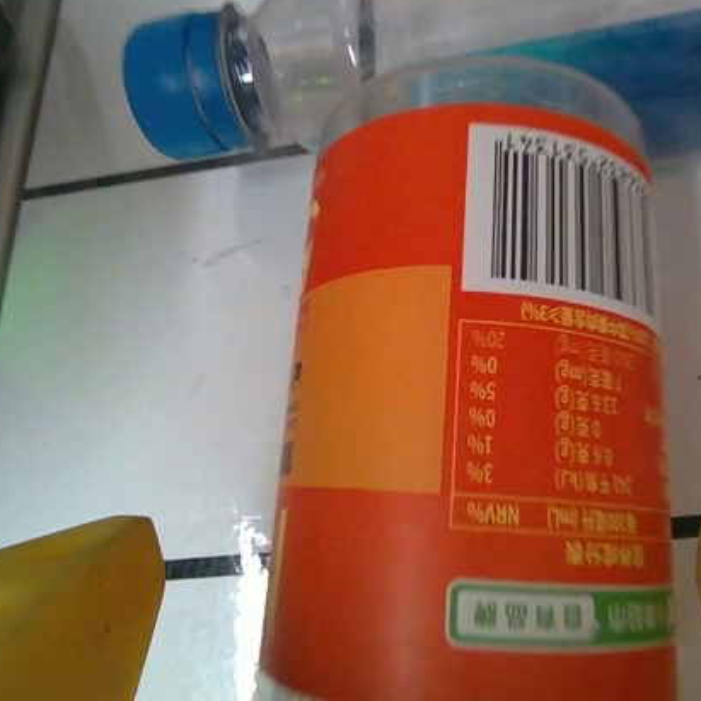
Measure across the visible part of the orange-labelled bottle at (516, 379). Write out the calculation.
Real span ≈ 5.1 cm
Opposite edges: (292, 379), (660, 379)
Span in pixels = 660 - 292 = 368 px
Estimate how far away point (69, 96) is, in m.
0.20
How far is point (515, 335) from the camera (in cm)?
8.2
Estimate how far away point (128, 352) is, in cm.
16.0
